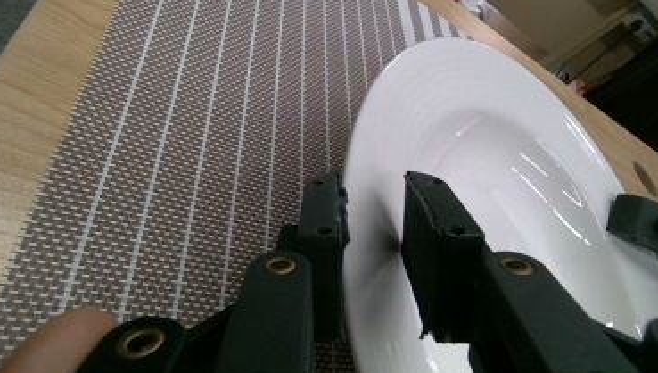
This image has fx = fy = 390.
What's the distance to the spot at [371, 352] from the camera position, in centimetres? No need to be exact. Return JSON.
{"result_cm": 8}
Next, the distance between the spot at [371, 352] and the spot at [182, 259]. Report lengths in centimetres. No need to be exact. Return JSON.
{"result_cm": 6}
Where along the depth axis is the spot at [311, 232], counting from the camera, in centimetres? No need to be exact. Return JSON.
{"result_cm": 8}
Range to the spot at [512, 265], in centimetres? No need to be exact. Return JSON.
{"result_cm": 7}
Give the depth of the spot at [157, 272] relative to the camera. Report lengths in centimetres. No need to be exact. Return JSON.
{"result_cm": 11}
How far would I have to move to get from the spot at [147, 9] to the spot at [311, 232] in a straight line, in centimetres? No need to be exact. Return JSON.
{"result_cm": 12}
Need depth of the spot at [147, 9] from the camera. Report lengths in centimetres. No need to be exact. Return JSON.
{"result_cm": 15}
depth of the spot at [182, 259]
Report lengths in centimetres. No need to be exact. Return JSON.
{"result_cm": 11}
